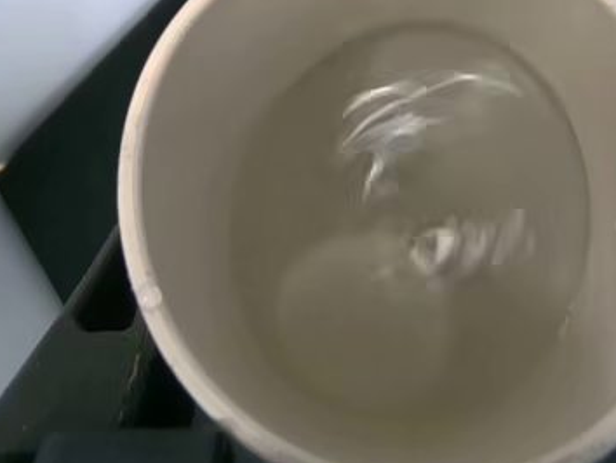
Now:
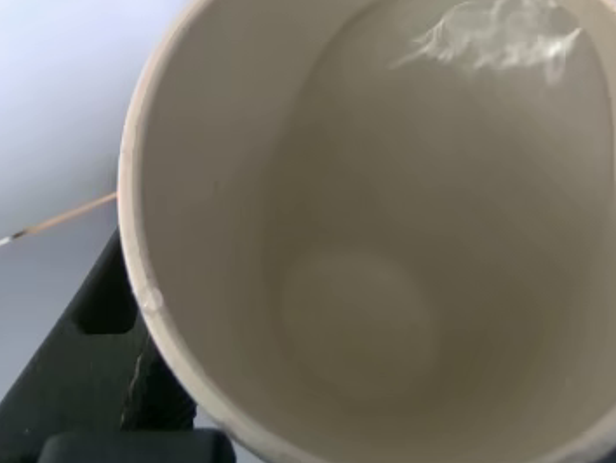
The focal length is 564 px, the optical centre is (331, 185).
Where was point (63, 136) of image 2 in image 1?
out of view
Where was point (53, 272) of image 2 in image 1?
out of view
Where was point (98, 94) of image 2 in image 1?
[32, 46]
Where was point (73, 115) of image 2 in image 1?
out of view
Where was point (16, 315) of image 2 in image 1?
out of view
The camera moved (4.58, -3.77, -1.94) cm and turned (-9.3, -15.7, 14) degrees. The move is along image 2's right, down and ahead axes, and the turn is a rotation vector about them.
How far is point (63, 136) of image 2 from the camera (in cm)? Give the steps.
In image 1: out of view, so can't triangulate
Depth ≈ 34.2 cm
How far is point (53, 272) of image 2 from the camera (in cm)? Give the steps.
In image 1: out of view, so can't triangulate
Depth ≈ 38.3 cm
